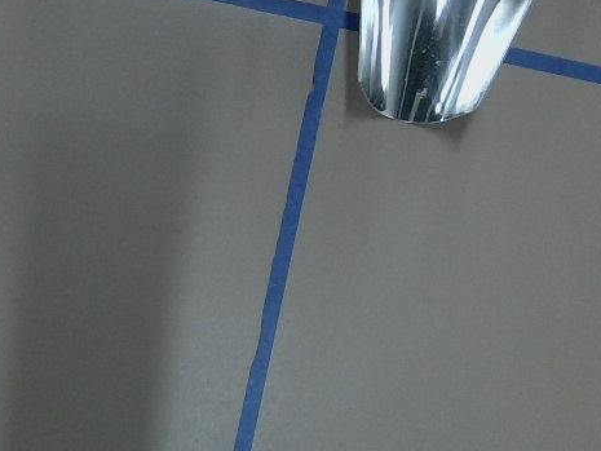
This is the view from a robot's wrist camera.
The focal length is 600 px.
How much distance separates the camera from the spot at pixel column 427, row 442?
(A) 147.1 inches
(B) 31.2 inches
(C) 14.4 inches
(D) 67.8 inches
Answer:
C
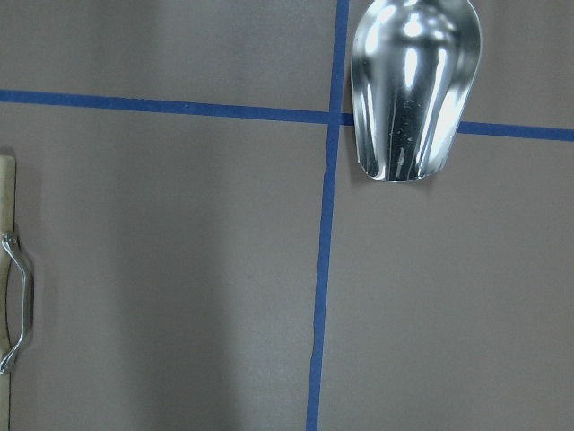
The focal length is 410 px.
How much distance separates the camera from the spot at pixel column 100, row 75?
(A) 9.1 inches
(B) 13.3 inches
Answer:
B
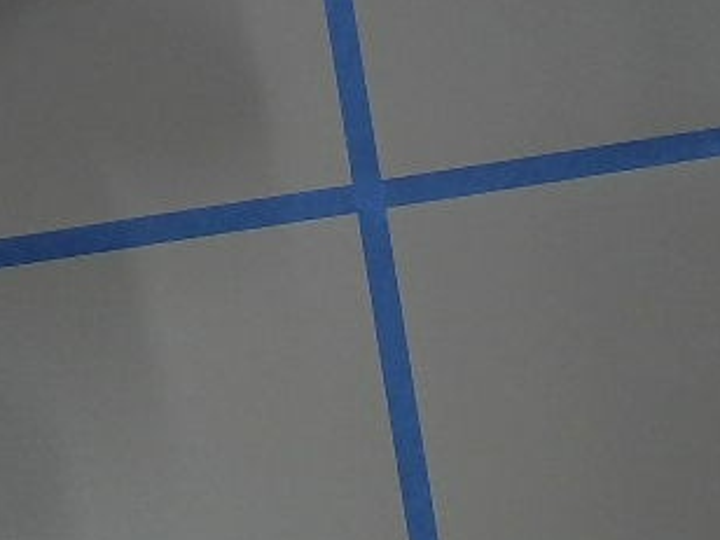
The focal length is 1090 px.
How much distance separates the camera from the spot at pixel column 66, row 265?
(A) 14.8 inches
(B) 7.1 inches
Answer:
A
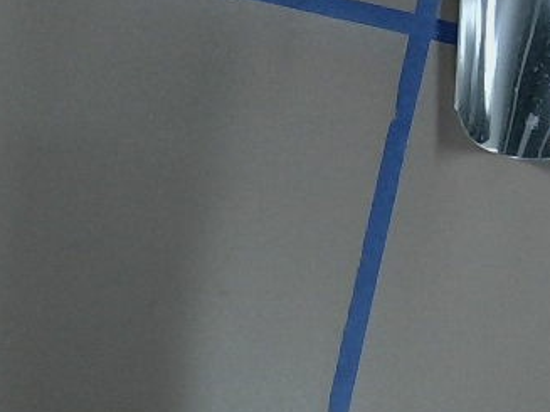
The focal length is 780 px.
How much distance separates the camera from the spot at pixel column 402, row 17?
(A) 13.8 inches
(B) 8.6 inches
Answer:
A
